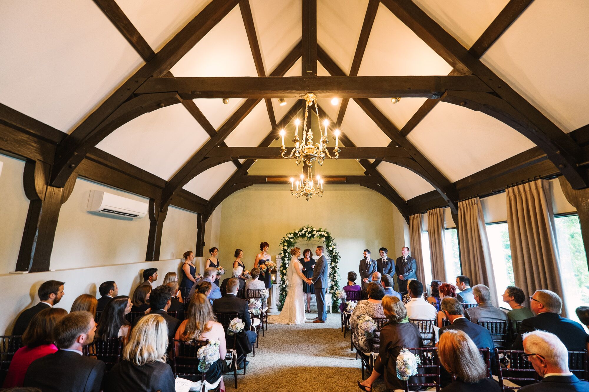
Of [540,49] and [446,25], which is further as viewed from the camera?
[446,25]

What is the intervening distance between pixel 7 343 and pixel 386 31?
5.91 meters

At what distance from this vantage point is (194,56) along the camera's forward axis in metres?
3.98

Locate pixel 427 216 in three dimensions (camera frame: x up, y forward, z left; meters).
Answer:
(-0.57, 7.54, -3.60)

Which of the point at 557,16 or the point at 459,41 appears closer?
the point at 557,16

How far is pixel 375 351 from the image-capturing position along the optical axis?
134 inches

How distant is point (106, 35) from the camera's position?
9.50ft

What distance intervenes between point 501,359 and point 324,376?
204 cm

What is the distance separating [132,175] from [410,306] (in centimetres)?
496

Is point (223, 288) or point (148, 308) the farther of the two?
point (223, 288)

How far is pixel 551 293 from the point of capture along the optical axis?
265cm

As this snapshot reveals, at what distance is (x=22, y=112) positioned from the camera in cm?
293

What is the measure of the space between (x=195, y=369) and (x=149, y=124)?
360 centimetres

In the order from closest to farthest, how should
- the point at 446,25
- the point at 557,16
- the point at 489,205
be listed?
1. the point at 557,16
2. the point at 446,25
3. the point at 489,205

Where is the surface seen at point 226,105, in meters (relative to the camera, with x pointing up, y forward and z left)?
(1.78, 5.44, 1.33)

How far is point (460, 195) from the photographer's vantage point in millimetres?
6039

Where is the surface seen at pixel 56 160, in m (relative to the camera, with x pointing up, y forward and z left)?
(0.45, 3.47, 2.97)

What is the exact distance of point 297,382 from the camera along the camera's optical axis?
11.4 ft

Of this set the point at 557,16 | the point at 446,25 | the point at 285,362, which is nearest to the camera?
the point at 557,16

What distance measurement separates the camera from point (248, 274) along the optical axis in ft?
24.3

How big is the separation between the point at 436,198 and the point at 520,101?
399 cm

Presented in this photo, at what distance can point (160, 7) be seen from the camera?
315cm

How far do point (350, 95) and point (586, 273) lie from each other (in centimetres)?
379
